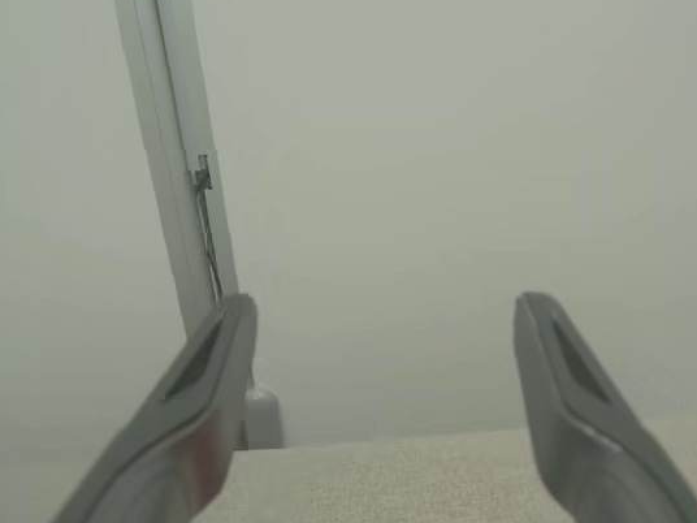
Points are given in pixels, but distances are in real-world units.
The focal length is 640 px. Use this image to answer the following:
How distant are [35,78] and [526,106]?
463mm

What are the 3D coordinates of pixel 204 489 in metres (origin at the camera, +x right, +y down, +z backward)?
(-0.018, 0.029, -0.083)

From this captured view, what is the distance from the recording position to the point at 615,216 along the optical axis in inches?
24.61

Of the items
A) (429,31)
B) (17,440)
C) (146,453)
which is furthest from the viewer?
(17,440)

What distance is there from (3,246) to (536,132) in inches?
21.48

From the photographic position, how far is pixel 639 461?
0.242 feet

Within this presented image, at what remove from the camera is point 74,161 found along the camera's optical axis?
636mm

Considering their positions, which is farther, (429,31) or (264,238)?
(264,238)

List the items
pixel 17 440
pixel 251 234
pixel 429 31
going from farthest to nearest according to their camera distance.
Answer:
1. pixel 17 440
2. pixel 251 234
3. pixel 429 31

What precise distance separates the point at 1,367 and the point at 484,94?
1.913 ft

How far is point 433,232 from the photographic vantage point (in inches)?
25.23

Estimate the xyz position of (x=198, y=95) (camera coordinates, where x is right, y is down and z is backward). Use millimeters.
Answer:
(-142, -158, -613)

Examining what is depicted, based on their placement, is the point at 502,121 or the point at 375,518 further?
the point at 502,121

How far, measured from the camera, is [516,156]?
2.010 ft

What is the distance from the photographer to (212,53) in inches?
23.57

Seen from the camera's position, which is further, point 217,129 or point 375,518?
point 217,129

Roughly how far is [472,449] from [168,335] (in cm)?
40.6

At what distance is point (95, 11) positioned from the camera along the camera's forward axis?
1.942 ft

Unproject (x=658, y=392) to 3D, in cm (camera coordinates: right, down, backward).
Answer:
(33.6, 14.2, -68.2)

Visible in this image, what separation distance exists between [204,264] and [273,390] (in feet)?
0.516

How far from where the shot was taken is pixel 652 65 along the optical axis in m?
0.578

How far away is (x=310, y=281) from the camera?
26.16 inches

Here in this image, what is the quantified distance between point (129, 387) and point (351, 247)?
291 millimetres
